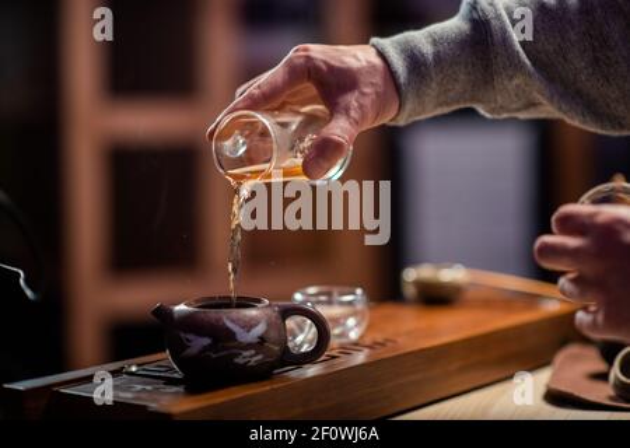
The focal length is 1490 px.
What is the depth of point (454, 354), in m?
1.28
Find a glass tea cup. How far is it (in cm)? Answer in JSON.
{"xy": [270, 144], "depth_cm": 119.0}
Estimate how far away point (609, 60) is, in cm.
124.5
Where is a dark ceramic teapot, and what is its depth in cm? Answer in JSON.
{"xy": [234, 338], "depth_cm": 108.6}
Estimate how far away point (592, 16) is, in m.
1.24
